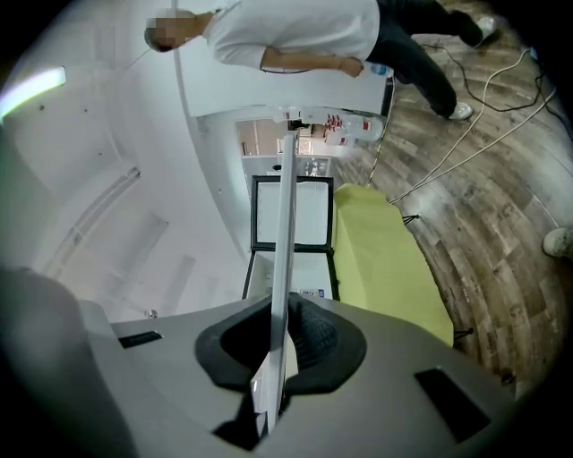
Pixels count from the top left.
- is the spot at pixel (320, 199) more distant from the lens than the spot at pixel (351, 162)
Write 1 for yes and 0 for no.
= 0
- Are the camera and the spot at pixel (197, 258) more than 8 m apart? Write 1 for yes and 0 for no.
= 0
- How much further from the camera does the spot at pixel (209, 125) appear to be than the spot at pixel (398, 279)? (Unit: m) Leave out the unit.
= 2.24
- How far does the spot at pixel (215, 205) sit from the spot at pixel (197, 258)? (Unit: m) Leave out the unit.
= 2.12
